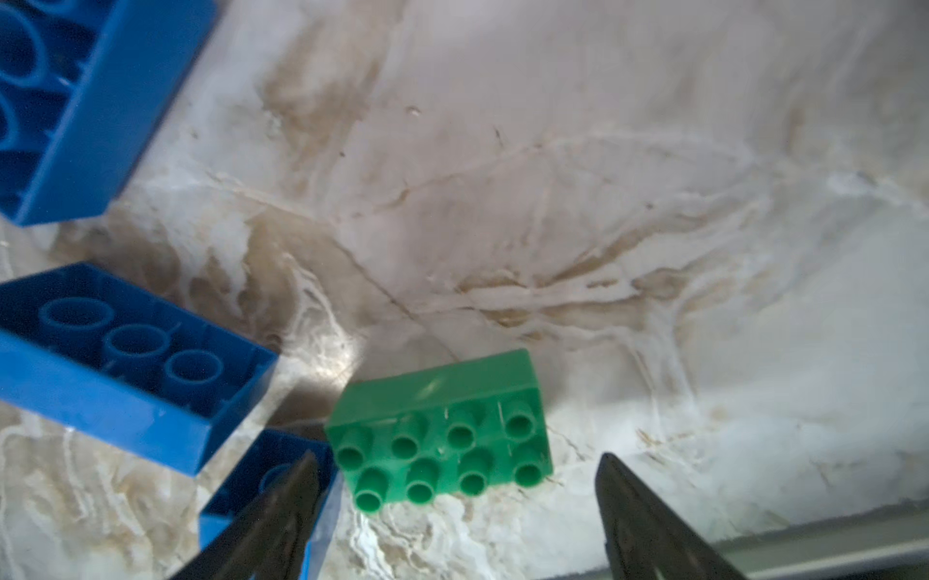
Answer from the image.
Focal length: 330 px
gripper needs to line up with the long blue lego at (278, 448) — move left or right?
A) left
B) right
A)
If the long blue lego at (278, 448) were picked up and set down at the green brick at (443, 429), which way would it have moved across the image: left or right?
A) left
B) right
B)
